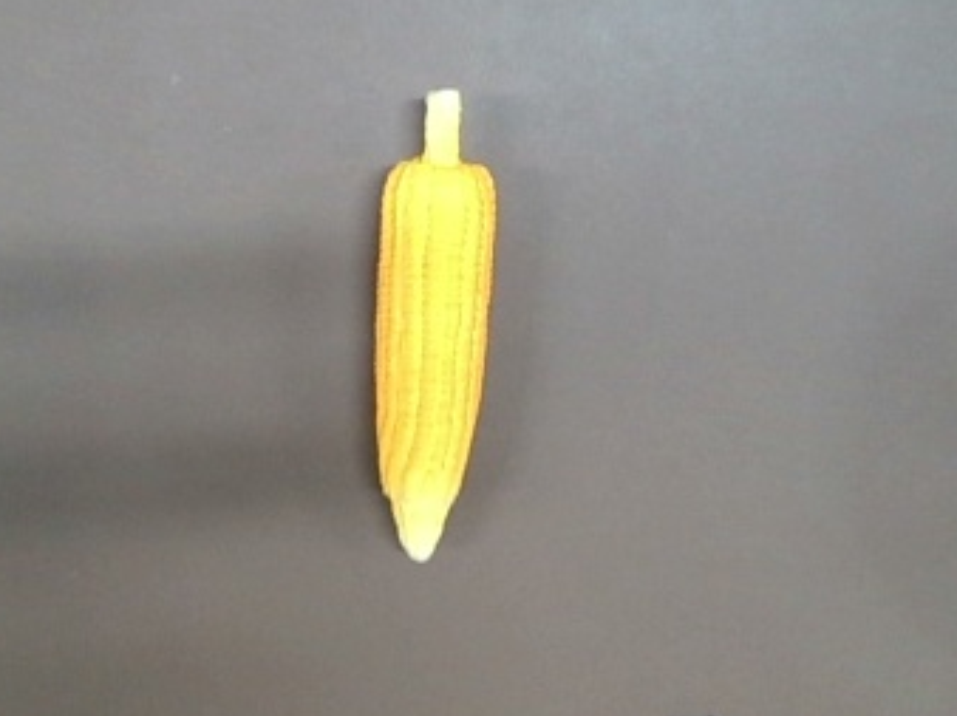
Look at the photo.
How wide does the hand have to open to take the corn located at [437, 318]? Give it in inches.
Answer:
1.8
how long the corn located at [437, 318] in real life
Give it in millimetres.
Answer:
207
